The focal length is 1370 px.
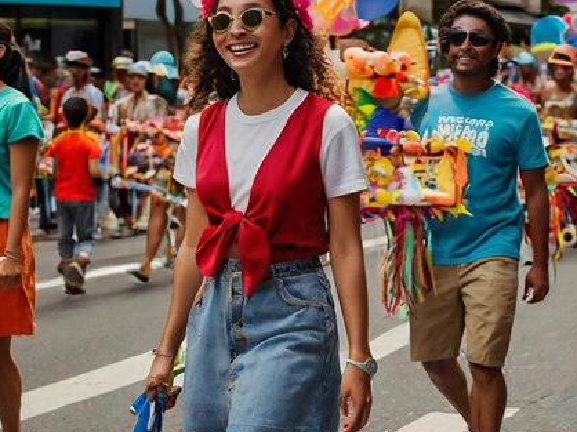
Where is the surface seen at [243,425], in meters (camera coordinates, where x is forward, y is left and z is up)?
(3.60, 0.12, -0.55)

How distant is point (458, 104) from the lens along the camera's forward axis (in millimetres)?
5787

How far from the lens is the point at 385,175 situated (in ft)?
19.4

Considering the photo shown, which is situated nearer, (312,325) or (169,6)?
(312,325)

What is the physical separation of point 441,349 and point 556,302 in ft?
15.7

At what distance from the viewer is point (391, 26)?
99.8ft

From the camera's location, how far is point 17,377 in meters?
5.93

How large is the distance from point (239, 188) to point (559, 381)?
426cm

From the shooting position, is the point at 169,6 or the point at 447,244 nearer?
the point at 447,244

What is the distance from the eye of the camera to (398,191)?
584 cm

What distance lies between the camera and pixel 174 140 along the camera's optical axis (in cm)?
1174

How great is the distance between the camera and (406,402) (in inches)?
283

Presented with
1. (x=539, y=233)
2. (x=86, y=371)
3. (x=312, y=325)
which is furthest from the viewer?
(x=86, y=371)

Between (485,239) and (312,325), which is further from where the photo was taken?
(485,239)

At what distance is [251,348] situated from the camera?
3.74 metres

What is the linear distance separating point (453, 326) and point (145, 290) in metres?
5.81

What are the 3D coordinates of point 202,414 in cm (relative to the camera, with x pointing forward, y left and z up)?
(377, 23, -54)

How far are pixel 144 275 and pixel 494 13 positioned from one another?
6.30m

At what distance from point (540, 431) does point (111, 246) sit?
858cm

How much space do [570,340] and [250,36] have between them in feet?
18.0

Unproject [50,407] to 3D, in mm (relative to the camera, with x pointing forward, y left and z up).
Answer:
(7219, 1239, -997)

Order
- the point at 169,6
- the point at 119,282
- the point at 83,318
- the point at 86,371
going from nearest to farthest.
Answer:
1. the point at 86,371
2. the point at 83,318
3. the point at 119,282
4. the point at 169,6

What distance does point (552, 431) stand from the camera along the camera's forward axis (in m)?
6.52
